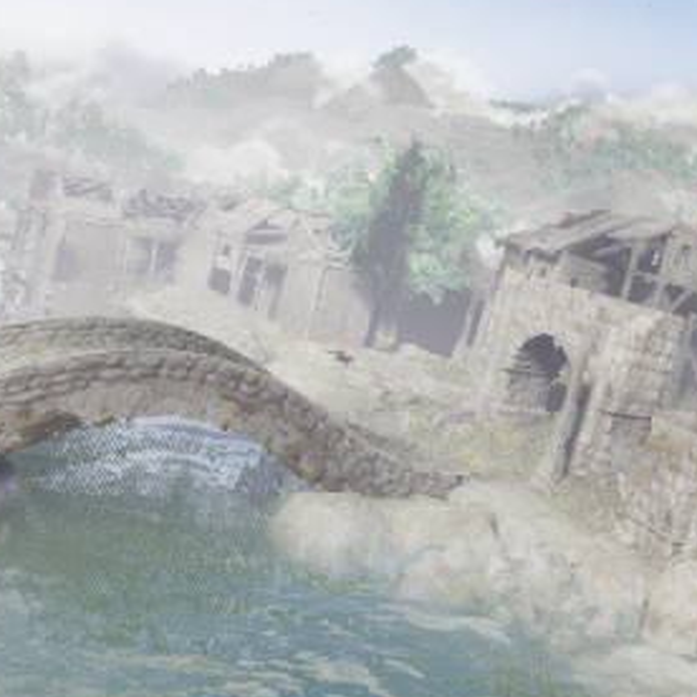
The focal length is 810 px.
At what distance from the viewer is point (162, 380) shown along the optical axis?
21010 millimetres

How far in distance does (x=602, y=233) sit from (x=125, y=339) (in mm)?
25975

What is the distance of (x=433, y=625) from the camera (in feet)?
62.7

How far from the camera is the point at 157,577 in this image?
20.1 m

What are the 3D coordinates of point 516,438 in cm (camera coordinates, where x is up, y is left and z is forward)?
(-346, -653, 3020)

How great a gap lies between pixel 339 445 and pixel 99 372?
698 cm

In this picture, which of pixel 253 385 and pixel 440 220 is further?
pixel 440 220

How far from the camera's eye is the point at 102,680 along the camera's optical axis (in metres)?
15.7

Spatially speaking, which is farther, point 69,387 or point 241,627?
point 69,387

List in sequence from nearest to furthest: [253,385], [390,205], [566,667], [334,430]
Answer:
[566,667], [253,385], [334,430], [390,205]

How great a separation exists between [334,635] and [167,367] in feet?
25.2

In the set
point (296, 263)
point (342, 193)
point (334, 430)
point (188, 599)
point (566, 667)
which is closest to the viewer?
point (566, 667)

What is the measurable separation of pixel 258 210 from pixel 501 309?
40.5 m

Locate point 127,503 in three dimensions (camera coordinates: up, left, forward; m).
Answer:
(-4.45, 6.02, 24.25)

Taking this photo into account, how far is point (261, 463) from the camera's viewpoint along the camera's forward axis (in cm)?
2670

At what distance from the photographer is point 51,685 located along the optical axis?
15.2 meters

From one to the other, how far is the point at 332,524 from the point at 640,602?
8.52 m

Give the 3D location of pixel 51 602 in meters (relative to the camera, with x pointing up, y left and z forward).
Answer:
(-5.34, 6.00, 18.09)

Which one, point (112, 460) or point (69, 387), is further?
point (112, 460)

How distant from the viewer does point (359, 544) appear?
22336mm

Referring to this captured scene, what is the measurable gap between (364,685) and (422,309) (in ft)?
143

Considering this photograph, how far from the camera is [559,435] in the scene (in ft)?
87.2

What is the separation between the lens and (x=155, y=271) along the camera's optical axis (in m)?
82.0
